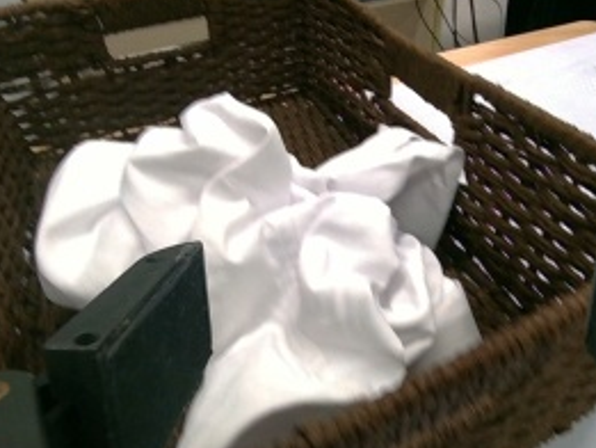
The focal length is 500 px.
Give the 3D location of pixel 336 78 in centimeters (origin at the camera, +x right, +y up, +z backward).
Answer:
(3.4, 12.2, -42.2)

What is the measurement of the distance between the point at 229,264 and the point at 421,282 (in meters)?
0.086

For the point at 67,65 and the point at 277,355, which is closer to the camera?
the point at 277,355

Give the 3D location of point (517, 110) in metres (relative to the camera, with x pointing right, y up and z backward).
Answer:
(0.111, 0.057, -0.243)

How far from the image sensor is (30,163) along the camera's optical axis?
16.23 inches

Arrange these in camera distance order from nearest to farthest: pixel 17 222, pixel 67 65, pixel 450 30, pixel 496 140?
pixel 496 140 → pixel 17 222 → pixel 67 65 → pixel 450 30

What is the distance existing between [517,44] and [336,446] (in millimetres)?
621

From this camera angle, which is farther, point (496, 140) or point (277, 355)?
point (496, 140)

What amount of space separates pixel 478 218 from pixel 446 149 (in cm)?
5.1

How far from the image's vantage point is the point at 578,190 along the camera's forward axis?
21.9 centimetres

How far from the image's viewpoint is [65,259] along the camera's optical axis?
0.242 meters

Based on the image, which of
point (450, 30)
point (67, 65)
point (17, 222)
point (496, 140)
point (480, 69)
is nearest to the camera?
point (496, 140)

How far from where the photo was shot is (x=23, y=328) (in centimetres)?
28.5

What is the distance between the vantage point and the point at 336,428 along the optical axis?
11.7 cm

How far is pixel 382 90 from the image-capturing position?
354 mm

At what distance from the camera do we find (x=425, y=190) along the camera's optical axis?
0.262m

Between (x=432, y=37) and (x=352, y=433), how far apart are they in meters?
1.852

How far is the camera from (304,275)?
211 millimetres

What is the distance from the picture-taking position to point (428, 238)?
279 millimetres

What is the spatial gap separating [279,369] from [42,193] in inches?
11.30

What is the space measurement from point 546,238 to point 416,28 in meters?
1.643

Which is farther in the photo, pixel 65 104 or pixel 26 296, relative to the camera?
pixel 65 104

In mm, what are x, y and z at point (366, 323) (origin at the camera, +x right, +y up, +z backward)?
(28, -40, -198)
